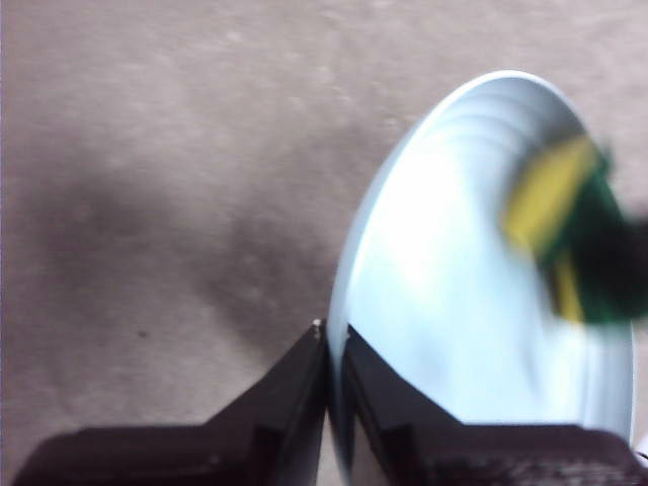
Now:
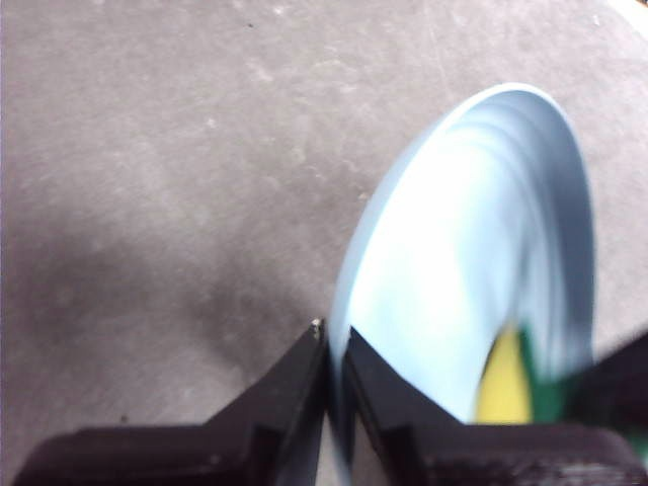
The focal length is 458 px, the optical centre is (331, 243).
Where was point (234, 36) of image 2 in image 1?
out of view
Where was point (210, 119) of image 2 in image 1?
[232, 32]
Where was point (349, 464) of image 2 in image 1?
on the gripper
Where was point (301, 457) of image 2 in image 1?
on the gripper
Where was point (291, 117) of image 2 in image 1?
[317, 33]
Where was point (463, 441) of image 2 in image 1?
on the gripper
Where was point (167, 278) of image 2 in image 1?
[187, 198]
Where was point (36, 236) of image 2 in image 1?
[55, 149]
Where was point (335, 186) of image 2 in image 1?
[362, 110]
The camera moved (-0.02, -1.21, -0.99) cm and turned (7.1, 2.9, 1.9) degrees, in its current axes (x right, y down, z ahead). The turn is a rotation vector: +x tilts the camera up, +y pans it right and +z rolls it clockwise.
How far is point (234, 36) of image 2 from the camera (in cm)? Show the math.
Same point in image 1: out of view, so can't triangulate
Depth by eye ~ 41.1 cm
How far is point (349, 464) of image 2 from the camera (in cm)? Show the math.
Same point in image 1: it moves with the camera, so can't triangulate
Depth by eye ~ 10.6 cm
